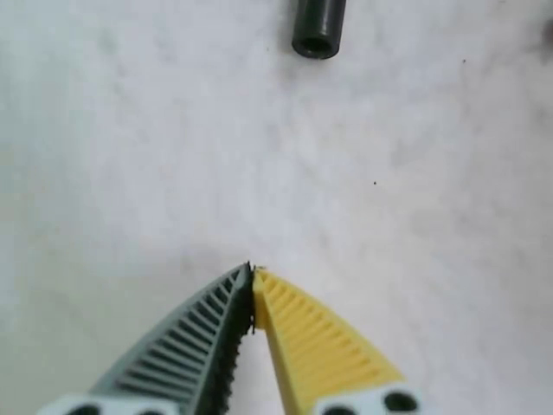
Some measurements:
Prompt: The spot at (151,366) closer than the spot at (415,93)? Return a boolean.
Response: true

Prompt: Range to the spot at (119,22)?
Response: 0.167m

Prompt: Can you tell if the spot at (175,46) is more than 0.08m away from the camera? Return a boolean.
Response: true

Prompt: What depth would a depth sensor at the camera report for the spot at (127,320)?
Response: 0.146m

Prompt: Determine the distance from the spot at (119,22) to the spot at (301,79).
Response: 0.082m

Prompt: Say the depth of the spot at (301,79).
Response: 0.157m

